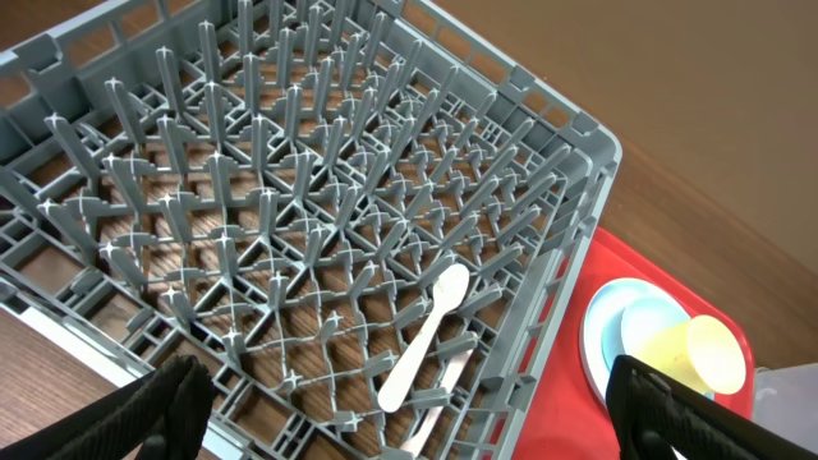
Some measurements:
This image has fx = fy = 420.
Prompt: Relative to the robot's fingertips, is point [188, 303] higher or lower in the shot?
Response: higher

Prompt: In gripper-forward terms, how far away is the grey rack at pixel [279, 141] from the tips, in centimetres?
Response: 37.6 centimetres

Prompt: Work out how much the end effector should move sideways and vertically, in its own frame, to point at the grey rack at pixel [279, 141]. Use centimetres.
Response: left by 14.2 centimetres, then down by 3.9 centimetres

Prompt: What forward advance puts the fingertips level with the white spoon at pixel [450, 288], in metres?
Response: 0.278 metres

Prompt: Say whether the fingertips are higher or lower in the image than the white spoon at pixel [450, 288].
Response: lower

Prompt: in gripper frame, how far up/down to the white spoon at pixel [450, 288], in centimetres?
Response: down by 16.3 centimetres

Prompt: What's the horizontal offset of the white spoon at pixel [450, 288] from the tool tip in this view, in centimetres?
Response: right by 4.1 centimetres

